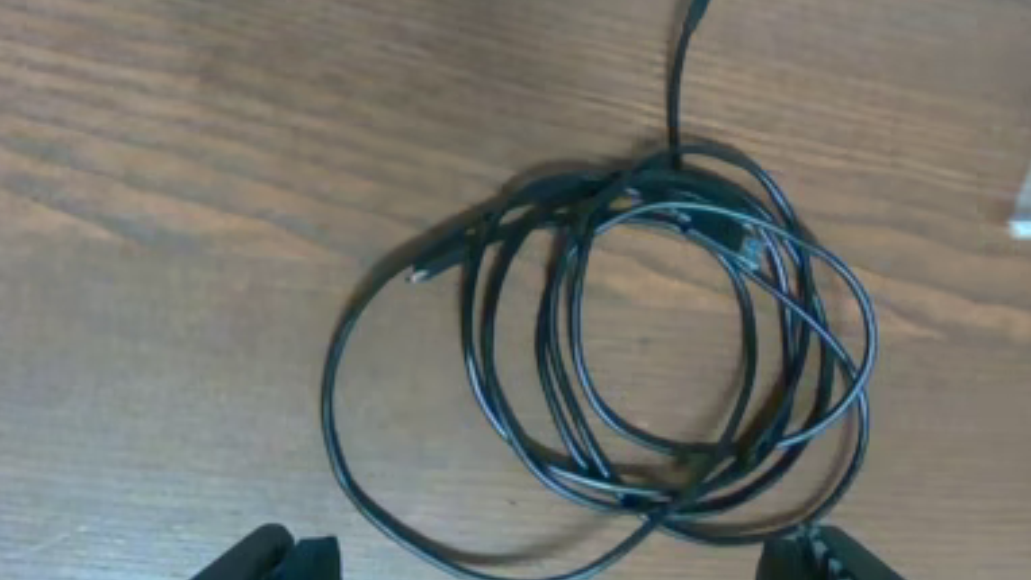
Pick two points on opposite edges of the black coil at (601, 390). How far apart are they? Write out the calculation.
True size ≈ 22.5 cm
Endpoints: (420, 553), (795, 216)
Apparent size = √((795 - 420)² + (553 - 216)²) = 504 px
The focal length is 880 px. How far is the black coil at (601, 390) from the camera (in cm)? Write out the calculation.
Depth = focal length · true size / apparent size = 880 · 22.5 / 504 = 39.3 cm
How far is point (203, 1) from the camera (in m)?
0.355
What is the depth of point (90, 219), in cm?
33.0
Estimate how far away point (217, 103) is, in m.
0.350
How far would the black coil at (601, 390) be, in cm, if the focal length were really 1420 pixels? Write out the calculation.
Depth = focal length · true size / apparent size = 1420 · 22.5 / 504 = 63.4 cm
